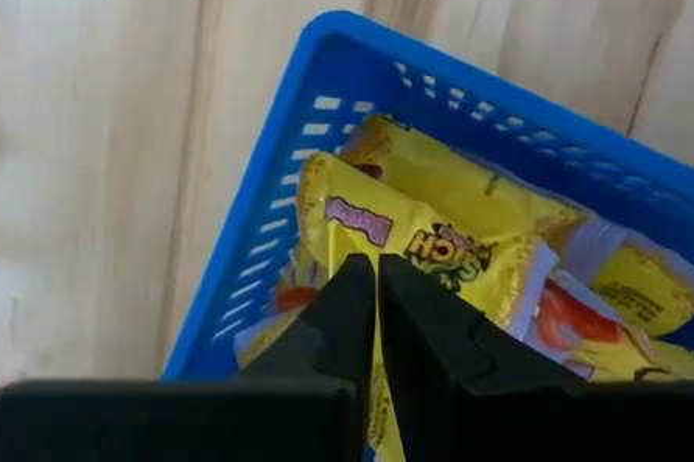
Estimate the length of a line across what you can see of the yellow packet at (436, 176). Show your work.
Physical size ≈ 6.1 cm
Endpoints: (353, 136), (562, 238)
Size in the image = √((562 − 353)² + (238 − 136)²) = 233 px
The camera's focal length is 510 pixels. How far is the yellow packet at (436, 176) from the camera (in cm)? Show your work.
Depth = focal length × physical size / size in the image = 510 × 6.1 / 233 = 13.4 cm
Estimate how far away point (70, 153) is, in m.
0.199
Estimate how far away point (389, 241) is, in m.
0.122
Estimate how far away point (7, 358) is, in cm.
23.0
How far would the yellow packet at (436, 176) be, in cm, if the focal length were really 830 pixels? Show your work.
Depth = focal length × physical size / size in the image = 830 × 6.1 / 233 = 21.7 cm
